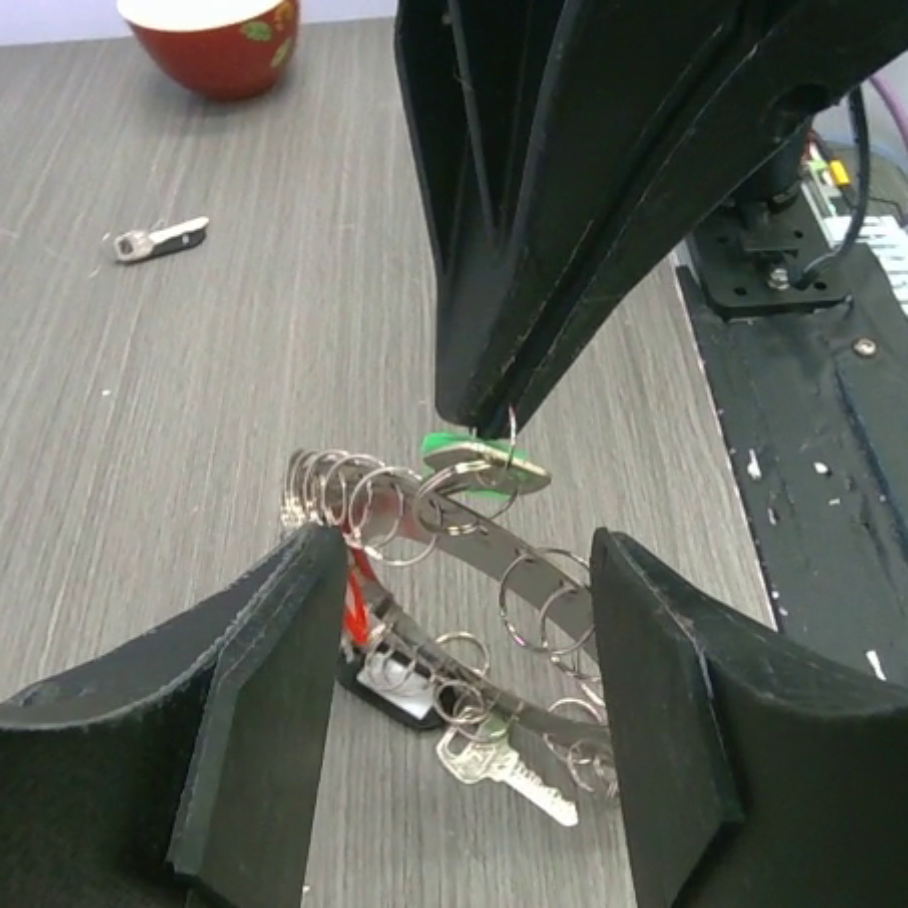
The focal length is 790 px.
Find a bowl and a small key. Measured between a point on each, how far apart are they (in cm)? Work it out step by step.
Bowl: pixel (235, 33), depth ≈ 47.7 cm
Small key: pixel (472, 760), depth ≈ 26.9 cm
Difference in the image plane ≈ 39.0 cm
Depth difference = 47.7 - 26.9 = 20.8 cm
Total distance = √(difference in the image plane² + depth difference²) = √(39.0² + 20.8²) = 44.2 cm
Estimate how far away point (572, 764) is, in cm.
26.6
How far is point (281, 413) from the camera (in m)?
0.367
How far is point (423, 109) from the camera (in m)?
0.144
